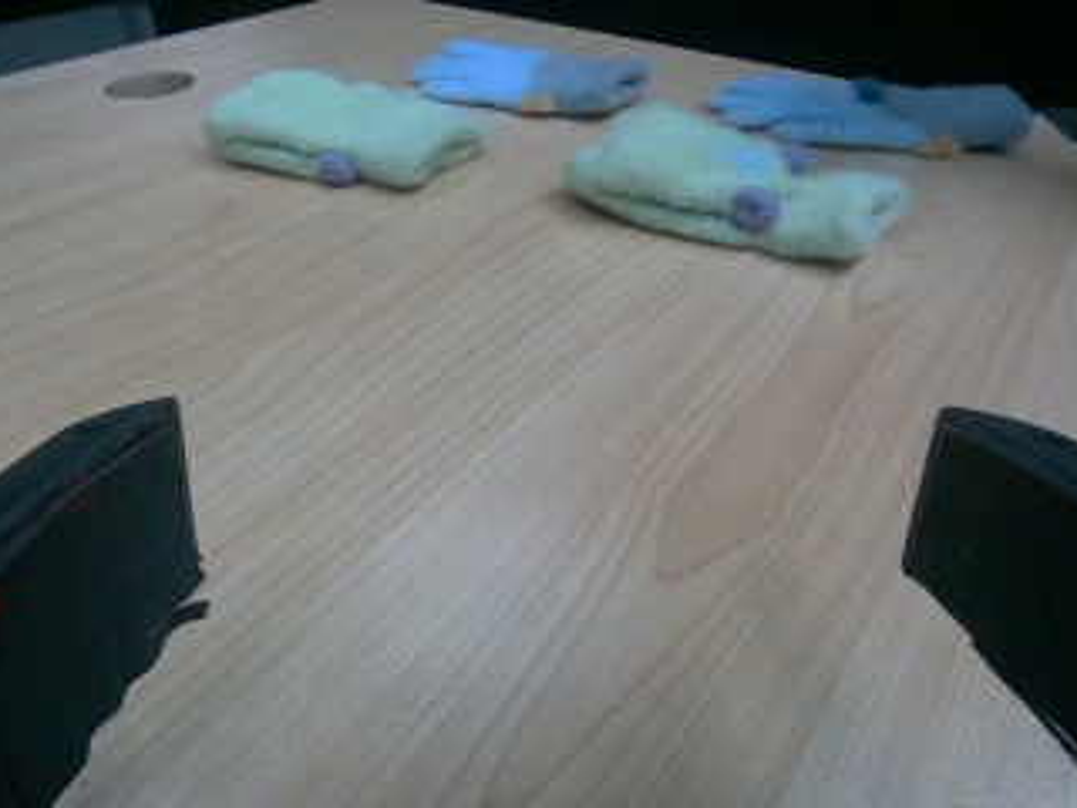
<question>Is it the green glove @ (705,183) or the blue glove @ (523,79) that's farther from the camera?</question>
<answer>Looks like the blue glove.</answer>
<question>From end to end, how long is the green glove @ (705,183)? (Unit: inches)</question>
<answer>Around 4.2 in, longest side.</answer>
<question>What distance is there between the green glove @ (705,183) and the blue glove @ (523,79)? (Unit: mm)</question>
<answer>Approximately 154 mm.</answer>
